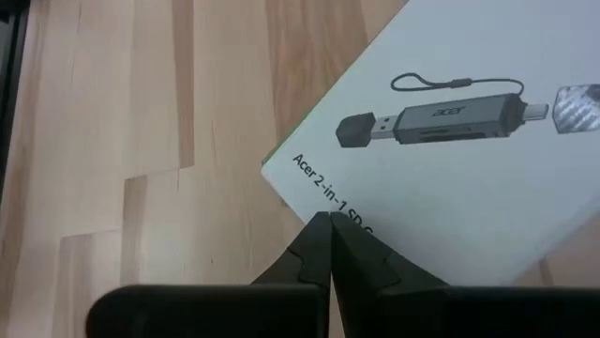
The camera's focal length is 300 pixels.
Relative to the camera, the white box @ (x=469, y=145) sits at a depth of 3.3 in.
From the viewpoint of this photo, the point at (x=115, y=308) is 1.4 in away.
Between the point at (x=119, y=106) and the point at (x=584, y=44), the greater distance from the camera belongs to the point at (x=119, y=106).
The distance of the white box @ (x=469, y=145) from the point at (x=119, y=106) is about 6.2 in.
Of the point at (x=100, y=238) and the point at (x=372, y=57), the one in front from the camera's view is the point at (x=372, y=57).
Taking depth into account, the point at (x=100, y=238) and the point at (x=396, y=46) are 5.9 in apart.
